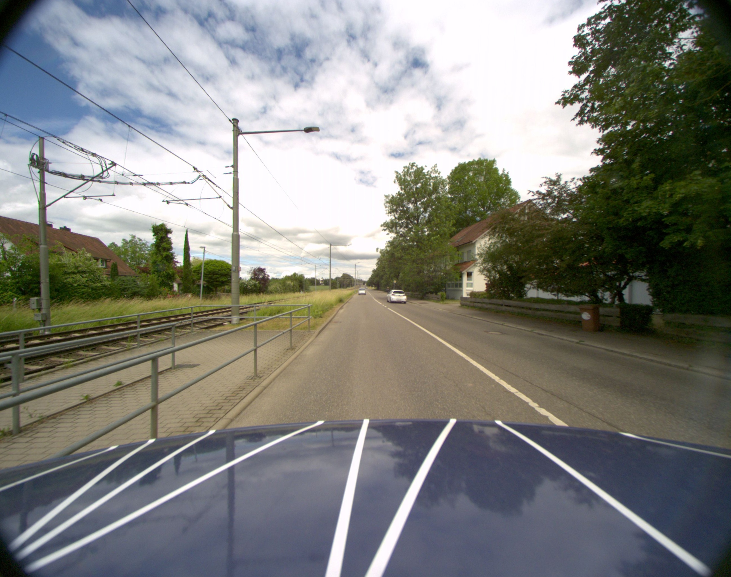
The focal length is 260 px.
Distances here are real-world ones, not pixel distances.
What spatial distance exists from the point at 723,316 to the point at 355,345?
890cm

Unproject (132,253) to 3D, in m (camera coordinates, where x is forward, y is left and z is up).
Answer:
(42.88, 39.21, 6.40)

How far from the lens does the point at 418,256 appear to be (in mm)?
35499

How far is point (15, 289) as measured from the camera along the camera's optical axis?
1574 cm

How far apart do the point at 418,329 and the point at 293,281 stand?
238ft

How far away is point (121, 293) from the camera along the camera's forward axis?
22.5 metres

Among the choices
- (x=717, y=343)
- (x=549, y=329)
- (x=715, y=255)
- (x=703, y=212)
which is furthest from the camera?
(x=549, y=329)

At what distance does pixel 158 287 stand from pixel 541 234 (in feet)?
108

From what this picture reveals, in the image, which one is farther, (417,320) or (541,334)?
(417,320)

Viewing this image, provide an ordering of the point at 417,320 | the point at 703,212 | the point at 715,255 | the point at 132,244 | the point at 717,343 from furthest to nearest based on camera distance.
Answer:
the point at 132,244
the point at 417,320
the point at 717,343
the point at 715,255
the point at 703,212

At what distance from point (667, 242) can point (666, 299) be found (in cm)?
209

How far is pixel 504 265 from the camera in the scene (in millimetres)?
13446

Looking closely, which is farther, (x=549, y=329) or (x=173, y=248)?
(x=173, y=248)

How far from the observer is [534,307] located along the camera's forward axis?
12.4m

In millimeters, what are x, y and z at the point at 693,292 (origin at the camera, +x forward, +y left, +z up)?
(6452, -8205, -40)

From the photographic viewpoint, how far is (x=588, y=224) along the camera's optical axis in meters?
7.94

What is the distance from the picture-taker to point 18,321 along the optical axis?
11.7 meters

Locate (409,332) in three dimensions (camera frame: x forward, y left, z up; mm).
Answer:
(9698, -1611, -1555)

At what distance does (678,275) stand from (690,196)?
2.33 meters

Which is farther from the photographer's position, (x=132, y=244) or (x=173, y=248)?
(x=132, y=244)

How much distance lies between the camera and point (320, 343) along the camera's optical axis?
8.14 metres

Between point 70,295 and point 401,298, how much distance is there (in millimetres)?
25489

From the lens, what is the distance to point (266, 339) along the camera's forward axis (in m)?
8.40
